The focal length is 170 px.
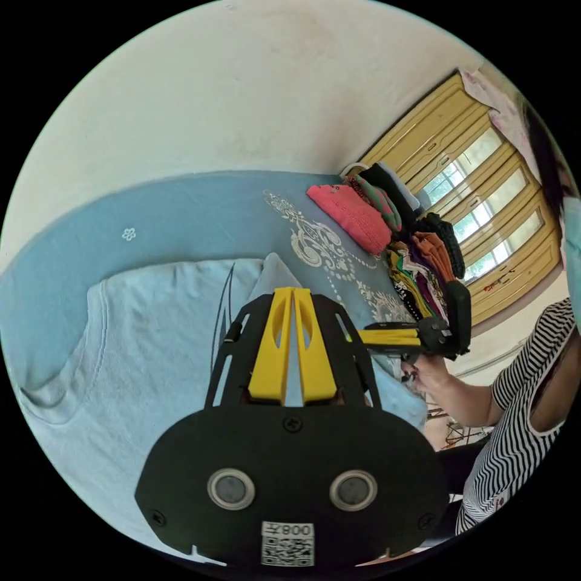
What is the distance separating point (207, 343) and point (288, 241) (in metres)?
0.33

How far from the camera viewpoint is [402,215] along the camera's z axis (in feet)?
2.83

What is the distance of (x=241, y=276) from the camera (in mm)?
301

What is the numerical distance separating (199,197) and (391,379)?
0.72 metres

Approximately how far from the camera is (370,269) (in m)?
0.67

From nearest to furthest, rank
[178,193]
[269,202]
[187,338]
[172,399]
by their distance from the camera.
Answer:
[172,399] → [187,338] → [178,193] → [269,202]

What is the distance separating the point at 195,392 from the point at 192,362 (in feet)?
0.14

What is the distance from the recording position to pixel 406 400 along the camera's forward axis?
16.06 inches

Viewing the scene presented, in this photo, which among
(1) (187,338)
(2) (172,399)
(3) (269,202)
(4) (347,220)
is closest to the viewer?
(2) (172,399)

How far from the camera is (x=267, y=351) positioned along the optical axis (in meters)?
0.08

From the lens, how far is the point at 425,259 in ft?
2.06

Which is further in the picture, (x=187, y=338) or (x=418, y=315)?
(x=418, y=315)

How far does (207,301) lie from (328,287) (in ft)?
1.02

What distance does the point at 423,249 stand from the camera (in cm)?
64.4

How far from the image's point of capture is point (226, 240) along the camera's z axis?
1.081 feet

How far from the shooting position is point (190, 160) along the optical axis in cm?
33.7

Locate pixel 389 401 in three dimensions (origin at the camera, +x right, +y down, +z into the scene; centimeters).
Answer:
(27.6, 29.6, 37.8)

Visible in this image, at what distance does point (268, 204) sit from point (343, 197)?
0.39 m

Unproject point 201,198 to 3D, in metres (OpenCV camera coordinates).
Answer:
(-0.222, -0.241, 0.341)

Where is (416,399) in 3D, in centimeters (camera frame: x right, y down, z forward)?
(43.4, 35.6, 42.9)

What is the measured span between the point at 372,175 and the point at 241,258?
102.7cm

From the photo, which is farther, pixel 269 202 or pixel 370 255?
pixel 370 255

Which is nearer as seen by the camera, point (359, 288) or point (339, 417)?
point (339, 417)
